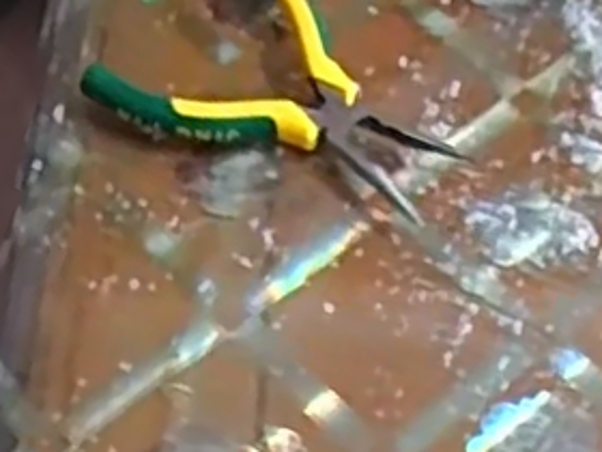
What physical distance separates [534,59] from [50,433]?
0.858ft

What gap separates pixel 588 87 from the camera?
53.2 cm

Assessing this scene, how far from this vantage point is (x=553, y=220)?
498 mm

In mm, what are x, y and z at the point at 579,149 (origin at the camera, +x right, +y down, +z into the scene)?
(118, -32, 515)

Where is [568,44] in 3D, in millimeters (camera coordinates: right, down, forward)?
(120, -81, 544)

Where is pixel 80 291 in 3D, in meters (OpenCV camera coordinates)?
(-0.085, 0.025, 0.474)

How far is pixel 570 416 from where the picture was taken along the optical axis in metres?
0.459

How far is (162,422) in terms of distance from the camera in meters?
0.453

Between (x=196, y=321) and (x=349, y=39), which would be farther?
(x=349, y=39)

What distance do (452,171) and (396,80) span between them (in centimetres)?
5.0

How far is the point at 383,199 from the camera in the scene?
49.7 centimetres

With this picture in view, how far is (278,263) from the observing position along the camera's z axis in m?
0.483

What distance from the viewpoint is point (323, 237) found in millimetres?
489

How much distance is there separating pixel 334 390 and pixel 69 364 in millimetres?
100

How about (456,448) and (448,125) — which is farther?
(448,125)

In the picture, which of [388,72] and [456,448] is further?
[388,72]

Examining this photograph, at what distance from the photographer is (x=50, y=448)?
0.445 meters

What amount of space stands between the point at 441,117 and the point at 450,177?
0.099ft

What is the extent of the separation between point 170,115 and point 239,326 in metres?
0.091

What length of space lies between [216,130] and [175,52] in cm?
5.5

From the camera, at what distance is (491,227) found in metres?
0.494
